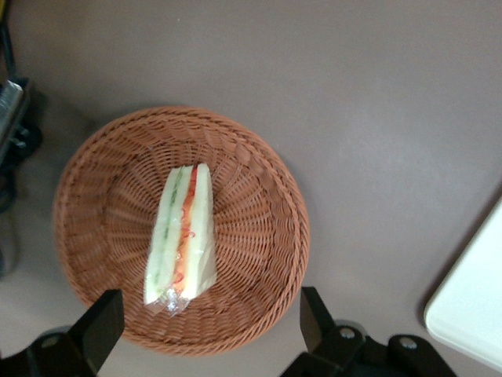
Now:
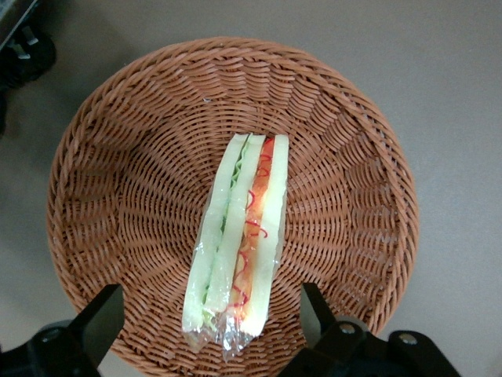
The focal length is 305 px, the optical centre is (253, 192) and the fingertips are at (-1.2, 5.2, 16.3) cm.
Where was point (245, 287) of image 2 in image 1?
[181, 270]
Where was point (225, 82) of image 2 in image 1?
[157, 134]
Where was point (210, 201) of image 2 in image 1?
[157, 219]
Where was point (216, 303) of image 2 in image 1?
[164, 283]
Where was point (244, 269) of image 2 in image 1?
[179, 259]
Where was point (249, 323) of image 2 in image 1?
[186, 292]
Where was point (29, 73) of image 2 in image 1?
[26, 152]
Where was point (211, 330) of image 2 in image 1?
[163, 299]
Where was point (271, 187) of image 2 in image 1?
[195, 203]
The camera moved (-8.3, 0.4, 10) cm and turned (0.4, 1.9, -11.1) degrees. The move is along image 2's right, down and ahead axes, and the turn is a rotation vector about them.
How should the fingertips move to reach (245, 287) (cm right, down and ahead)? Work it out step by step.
Same point in image 1: (181, 270)
Lens distortion: small
Corrected for the turn = (181, 270) rotated by (-0.4, -1.9, 11.1) degrees = (156, 257)
Shift in x = 156 - 245 = -89 px
Pixels from centre = 156 - 253 = -97 px
Depth = (focal length * move right - pixels from centre * move ahead) / shift = (305 * (-8.3) - (-97) * 10) / (-89) = (-2531.5 - (-970)) / (-89) = -1561.5 / (-89) = 17.5 cm
Right of the camera = (x - centre x) * depth / focal length = (245 - 253) * 17.5 / 305 = -0.5 cm
Down from the camera = (y - centre y) * depth / focal length = (287 - 192) * 17.5 / 305 = 5.5 cm
From the fingertips = (right, down, depth) - fingertips = (-0.5, 5.5, 17.5) - (-1.2, 5.2, 16.3) = (0.7, 0.3, 1.2) cm
Between the fingers? maybe
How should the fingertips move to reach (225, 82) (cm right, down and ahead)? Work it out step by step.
Same point in image 1: (157, 134)
Lens distortion: small
Corrected for the turn = (157, 134) rotated by (-0.4, -1.9, 11.1) degrees = (159, 117)
Shift in x = 159 - 225 = -66 px
Pixels from centre = 159 - 253 = -94 px
Depth = (focal length * move right - pixels from centre * move ahead) / shift = (305 * (-8.3) - (-94) * 10) / (-66) = (-2531.5 - (-940)) / (-66) = -1591.5 / (-66) = 24.1 cm
Right of the camera = (x - centre x) * depth / focal length = (225 - 253) * 24.1 / 305 = -2.2 cm
Down from the camera = (y - centre y) * depth / focal length = (82 - 192) * 24.1 / 305 = -8.7 cm
From the fingertips = (right, down, depth) - fingertips = (-2.2, -8.7, 24.1) - (-1.2, 5.2, 16.3) = (-1.0, -13.9, 7.8) cm
Between the fingers? no
